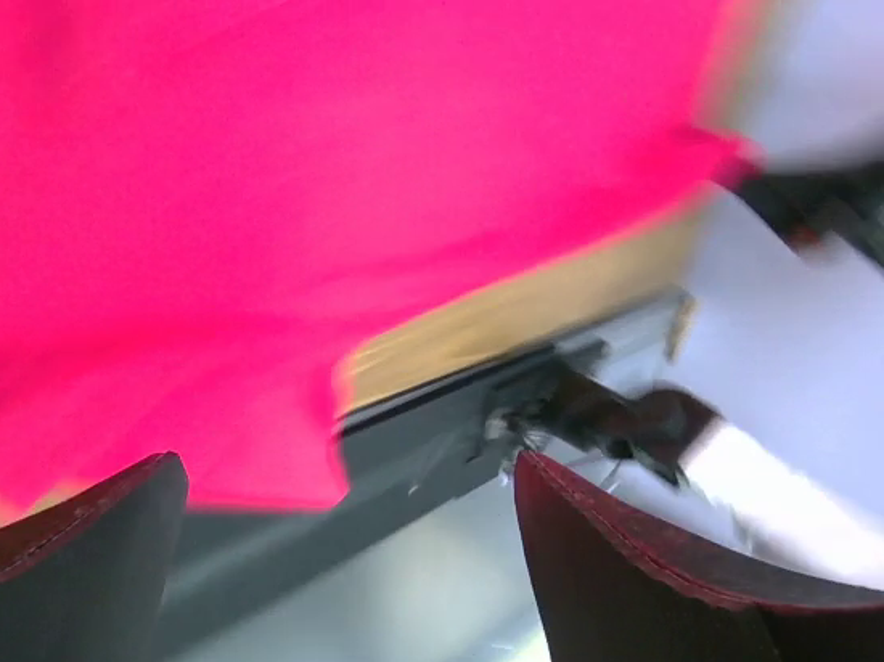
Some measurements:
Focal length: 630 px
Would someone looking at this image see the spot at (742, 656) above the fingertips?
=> no
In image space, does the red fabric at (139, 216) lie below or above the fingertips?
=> above
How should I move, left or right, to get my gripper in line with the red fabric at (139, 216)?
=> left
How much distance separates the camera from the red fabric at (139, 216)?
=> 25.2 centimetres
